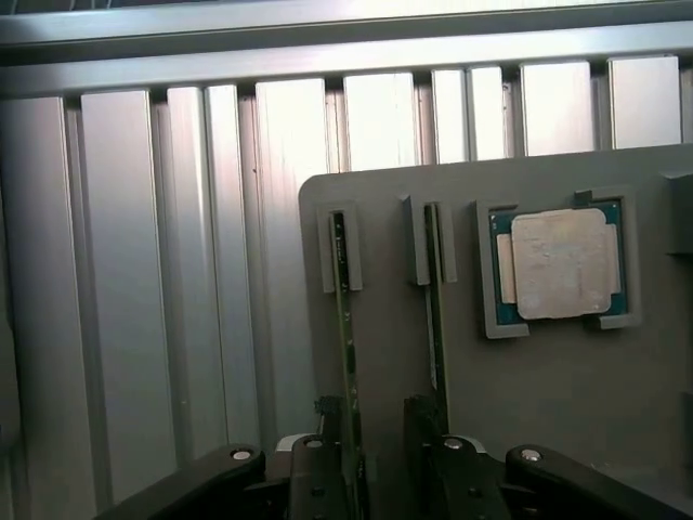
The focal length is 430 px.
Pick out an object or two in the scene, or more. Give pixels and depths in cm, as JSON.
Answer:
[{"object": "square processor chip", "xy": [559, 264], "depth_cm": 17.1}]

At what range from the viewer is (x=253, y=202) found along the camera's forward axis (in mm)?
196

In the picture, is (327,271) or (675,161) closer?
(327,271)

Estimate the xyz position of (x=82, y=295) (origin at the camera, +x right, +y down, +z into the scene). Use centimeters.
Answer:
(-12.2, 1.4, 19.7)

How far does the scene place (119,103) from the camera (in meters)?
0.19

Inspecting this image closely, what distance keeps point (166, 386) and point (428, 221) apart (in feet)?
0.46

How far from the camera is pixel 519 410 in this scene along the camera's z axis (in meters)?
0.19

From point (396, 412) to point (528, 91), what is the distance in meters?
0.16

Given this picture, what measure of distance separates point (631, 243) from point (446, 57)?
0.369 feet

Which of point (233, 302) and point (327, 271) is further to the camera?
point (233, 302)

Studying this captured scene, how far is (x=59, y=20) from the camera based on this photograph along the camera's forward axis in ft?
0.62

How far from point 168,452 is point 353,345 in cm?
10.2

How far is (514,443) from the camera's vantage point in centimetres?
18.8

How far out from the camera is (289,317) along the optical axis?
0.642ft

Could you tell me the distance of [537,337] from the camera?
0.609 ft

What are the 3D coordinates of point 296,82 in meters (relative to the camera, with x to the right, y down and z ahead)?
(-0.022, -0.083, 0.193)

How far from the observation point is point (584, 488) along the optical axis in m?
0.08
